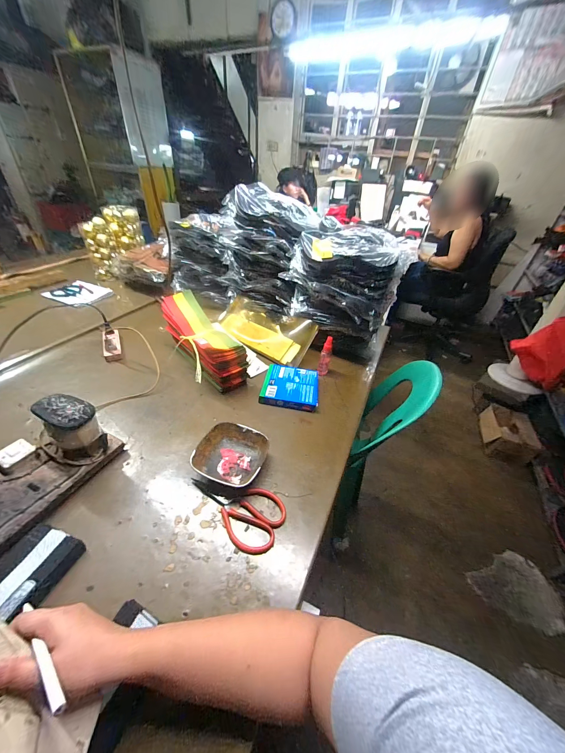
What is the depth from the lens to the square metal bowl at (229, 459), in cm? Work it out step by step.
Opposite edges: (198, 443), (263, 465)
Real span across the view ≈ 13.5 cm
Apparent span = sqrt((263 - 198)^2 + (465 - 443)^2) = 69 px
Focal length ≈ 270 px
Depth = focal length * real span / apparent span = 270 * 13.5 / 69 = 52.8 cm
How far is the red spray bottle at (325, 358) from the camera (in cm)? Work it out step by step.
Opposite edges: (330, 335), (321, 376)
Real span across the view ≈ 11.9 cm
Apparent span = sqrt((330 - 321)^2 + (376 - 335)^2) = 42 px
Depth = focal length * real span / apparent span = 270 * 11.9 / 42 = 76.5 cm
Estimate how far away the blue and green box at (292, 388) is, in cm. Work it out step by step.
Opposite edges: (262, 383), (318, 392)
Real span across the view ≈ 15.0 cm
Apparent span = sqrt((318 - 262)^2 + (392 - 383)^2) = 57 px
Depth = focal length * real span / apparent span = 270 * 15.0 / 57 = 71.1 cm
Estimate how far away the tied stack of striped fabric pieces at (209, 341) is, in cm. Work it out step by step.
Opposite edges: (161, 299), (244, 384)
Real span across the view ≈ 32.5 cm
Apparent span = sqrt((244 - 161)^2 + (384 - 299)^2) = 119 px
Depth = focal length * real span / apparent span = 270 * 32.5 / 119 = 73.7 cm
